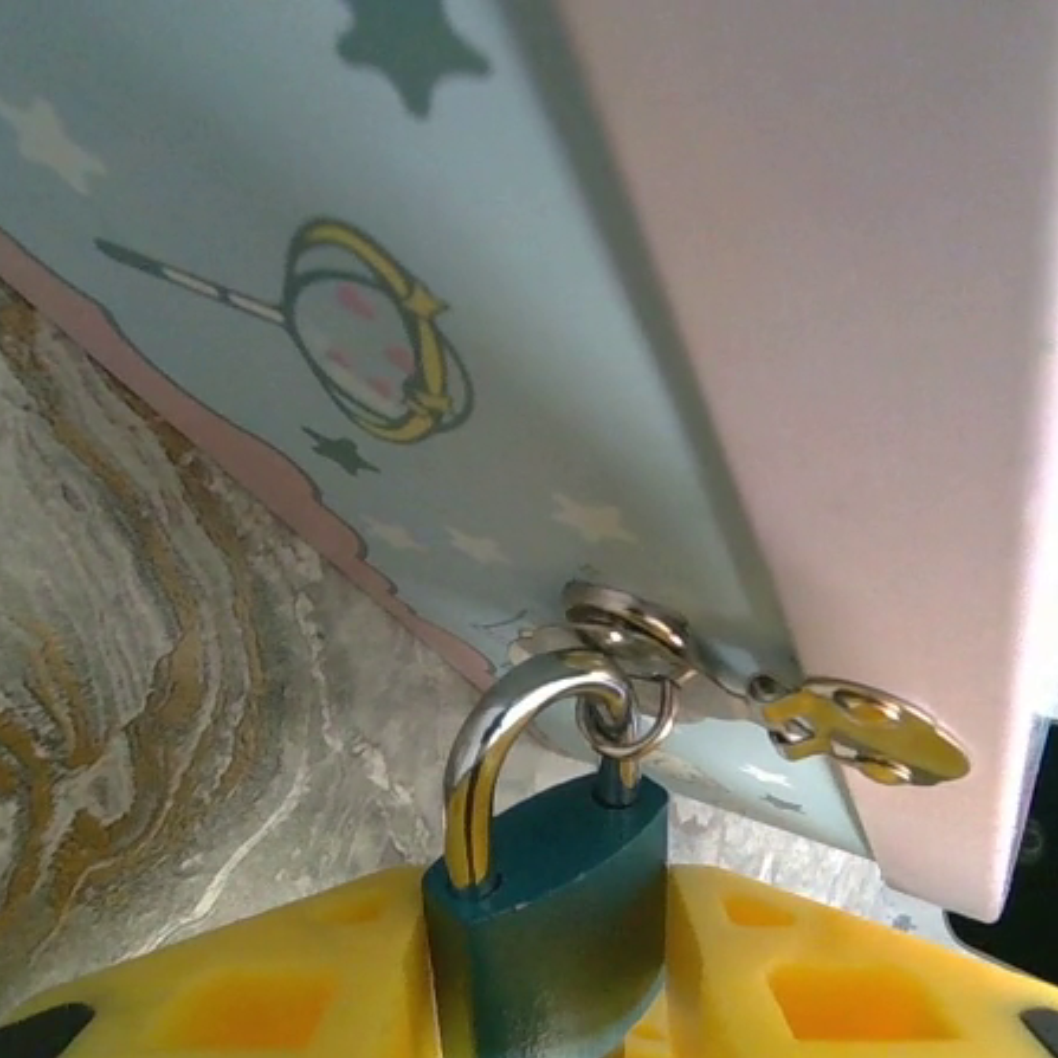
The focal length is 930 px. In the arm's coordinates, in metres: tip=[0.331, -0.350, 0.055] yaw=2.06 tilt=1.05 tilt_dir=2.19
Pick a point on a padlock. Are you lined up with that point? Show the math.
Padlock: at (545, 891)
Where the gripper would land if lowered vertically: (552, 916)
Gap right in the picture ≈ -0.009 m
Gap up in the picture ≈ 0.011 m
Picture right, in the arm's axes = (cos(yaw), sin(yaw)) = (cos(2.06), sin(2.06)) = (-0.470, 0.883)
Picture up, in the arm's axes = (-sin(yaw), cos(yaw)) = (-0.883, -0.470)
Move = gap right × picture right + gap up × picture up = -0.009 × (-0.470, 0.883) + 0.011 × (-0.883, -0.470) = (-0.005, -0.013) m
Target = tip + move = (0.331, -0.350) + (-0.005, -0.013) = (0.326, -0.363) m
Length of the move = √((-0.005)² + (-0.013)²) = 0.014 m
Lined up (within 0.02 m)? 0.014 < 0.02, so yes
